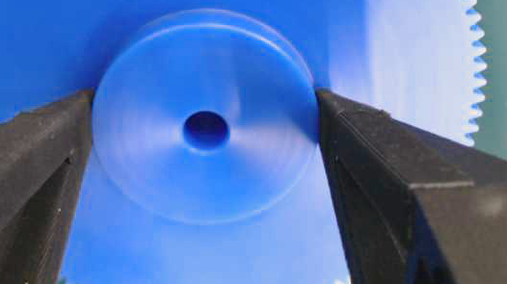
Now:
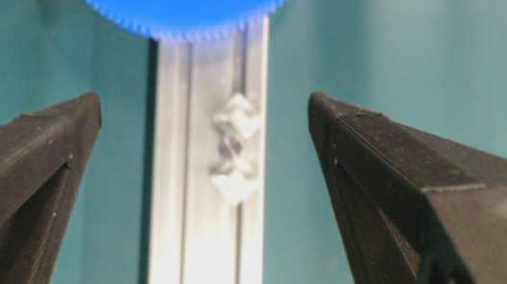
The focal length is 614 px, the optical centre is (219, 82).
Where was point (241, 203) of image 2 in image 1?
out of view
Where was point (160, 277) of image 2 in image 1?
out of view
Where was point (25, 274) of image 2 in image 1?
on the gripper
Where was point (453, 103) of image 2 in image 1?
out of view
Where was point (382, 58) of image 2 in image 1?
out of view
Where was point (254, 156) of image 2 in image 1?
out of view
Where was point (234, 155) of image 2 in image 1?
out of view
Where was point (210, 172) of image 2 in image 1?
out of view
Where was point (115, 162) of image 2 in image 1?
out of view
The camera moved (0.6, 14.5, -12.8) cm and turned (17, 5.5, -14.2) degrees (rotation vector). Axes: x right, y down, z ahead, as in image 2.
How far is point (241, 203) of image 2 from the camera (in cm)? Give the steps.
Same point in image 1: out of view, so can't triangulate
Depth ≈ 33.0 cm
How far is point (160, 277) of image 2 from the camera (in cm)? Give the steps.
Same point in image 1: out of view, so can't triangulate
Depth ≈ 33.1 cm
